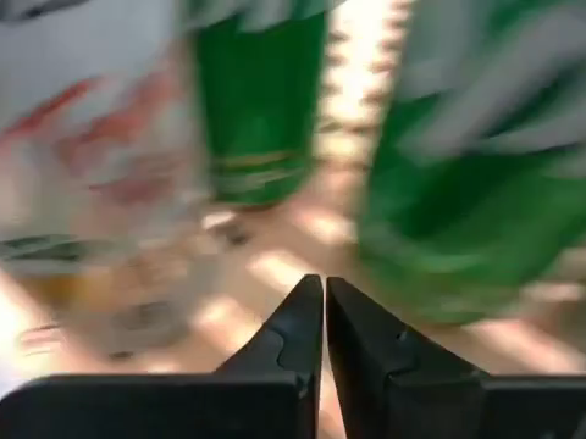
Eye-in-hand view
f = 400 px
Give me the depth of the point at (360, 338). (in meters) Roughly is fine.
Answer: 0.07 m
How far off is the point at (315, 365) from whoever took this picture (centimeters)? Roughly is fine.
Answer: 6 cm
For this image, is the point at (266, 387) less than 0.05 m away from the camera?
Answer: Yes
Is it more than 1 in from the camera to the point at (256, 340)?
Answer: Yes
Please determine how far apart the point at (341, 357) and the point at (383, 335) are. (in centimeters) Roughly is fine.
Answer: 2 cm
